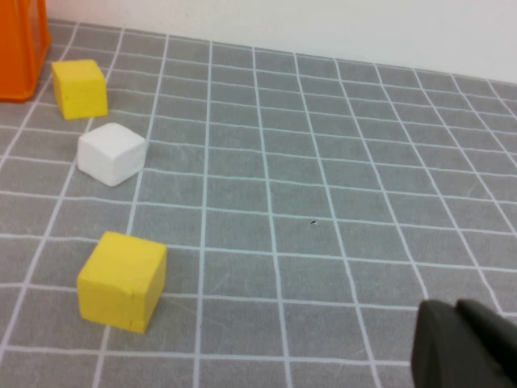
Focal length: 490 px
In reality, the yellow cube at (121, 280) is 4 cm wide.
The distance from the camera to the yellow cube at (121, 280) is 24 cm.
